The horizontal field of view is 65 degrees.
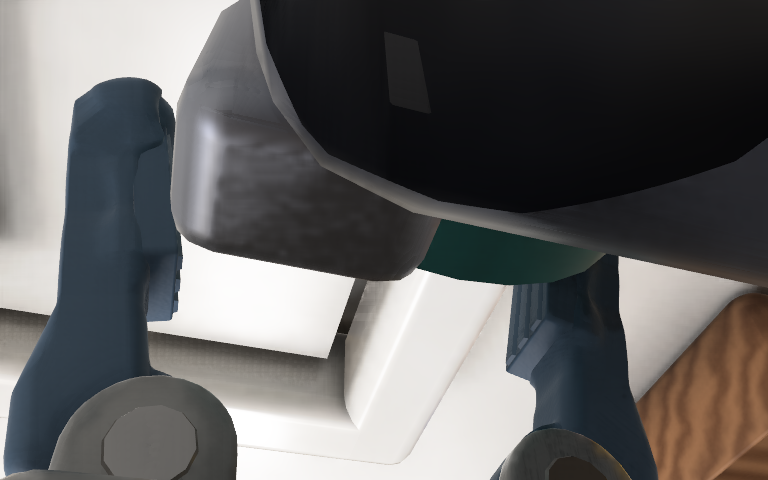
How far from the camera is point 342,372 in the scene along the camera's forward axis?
0.263m

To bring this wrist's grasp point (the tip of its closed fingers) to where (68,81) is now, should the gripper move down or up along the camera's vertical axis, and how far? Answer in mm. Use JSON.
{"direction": "up", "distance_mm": 32}

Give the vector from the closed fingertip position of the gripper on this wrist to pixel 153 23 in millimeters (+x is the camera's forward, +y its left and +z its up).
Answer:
(39, 57, 45)

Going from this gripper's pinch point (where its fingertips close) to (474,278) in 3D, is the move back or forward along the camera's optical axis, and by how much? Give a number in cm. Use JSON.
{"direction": "back", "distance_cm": 4.0}

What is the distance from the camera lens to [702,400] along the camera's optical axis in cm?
28.5

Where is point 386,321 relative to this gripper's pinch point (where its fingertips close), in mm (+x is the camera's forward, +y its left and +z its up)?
(94, -6, -43)

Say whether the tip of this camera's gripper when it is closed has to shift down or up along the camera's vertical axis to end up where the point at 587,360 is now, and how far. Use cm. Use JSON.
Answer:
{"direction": "down", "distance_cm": 3.2}

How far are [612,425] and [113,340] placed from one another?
6.7 cm

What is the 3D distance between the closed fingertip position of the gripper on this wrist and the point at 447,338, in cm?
11.1

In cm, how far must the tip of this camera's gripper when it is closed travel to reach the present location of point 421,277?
8.3

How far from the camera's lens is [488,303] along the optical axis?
0.208m

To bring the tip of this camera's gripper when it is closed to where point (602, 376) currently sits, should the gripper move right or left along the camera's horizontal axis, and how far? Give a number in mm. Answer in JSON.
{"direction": "right", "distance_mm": 38}

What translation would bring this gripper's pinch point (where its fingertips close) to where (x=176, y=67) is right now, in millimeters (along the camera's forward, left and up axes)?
(47, 54, 36)

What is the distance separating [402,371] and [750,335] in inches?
6.29

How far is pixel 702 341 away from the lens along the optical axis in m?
0.292

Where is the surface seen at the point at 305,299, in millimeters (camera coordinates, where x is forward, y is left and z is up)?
(231, 30, -23)

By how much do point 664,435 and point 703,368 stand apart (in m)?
0.043

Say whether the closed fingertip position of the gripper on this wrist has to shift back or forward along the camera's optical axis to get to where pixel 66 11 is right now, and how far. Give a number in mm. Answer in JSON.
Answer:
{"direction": "forward", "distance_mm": 37}

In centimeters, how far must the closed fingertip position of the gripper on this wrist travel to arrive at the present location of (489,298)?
9.9

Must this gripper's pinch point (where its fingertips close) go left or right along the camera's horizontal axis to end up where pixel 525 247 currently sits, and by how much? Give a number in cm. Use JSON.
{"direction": "right", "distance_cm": 2.4}
